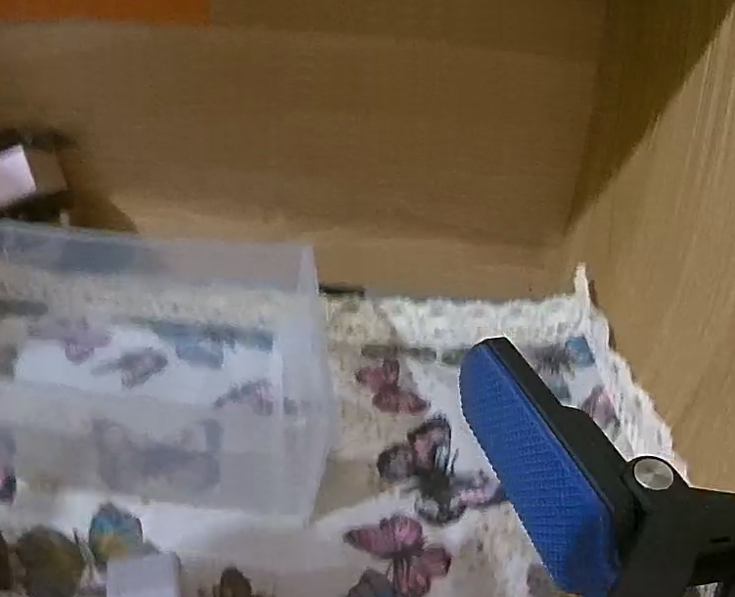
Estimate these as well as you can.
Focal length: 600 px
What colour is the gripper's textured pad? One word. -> Blue
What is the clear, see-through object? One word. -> Container
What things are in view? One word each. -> Container, cloth, gripper, walls, blocks
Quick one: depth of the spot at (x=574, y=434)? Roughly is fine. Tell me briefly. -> Approximately 4 inches.
